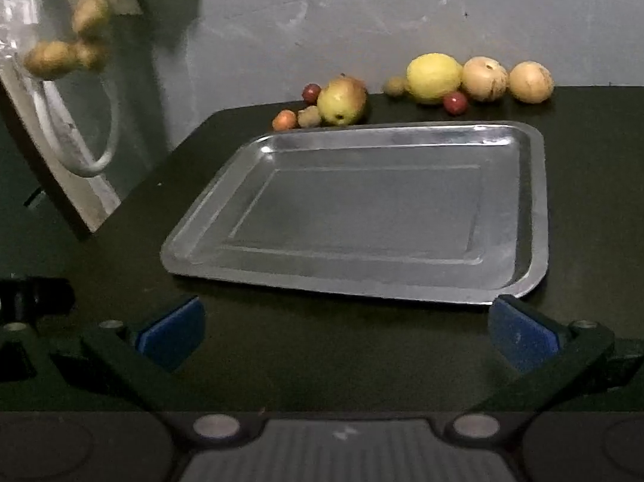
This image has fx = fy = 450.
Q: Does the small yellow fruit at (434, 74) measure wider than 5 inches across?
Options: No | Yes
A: No
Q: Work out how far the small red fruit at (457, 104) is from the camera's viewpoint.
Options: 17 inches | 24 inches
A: 17 inches
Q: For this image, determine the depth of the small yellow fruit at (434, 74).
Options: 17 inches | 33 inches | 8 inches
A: 17 inches
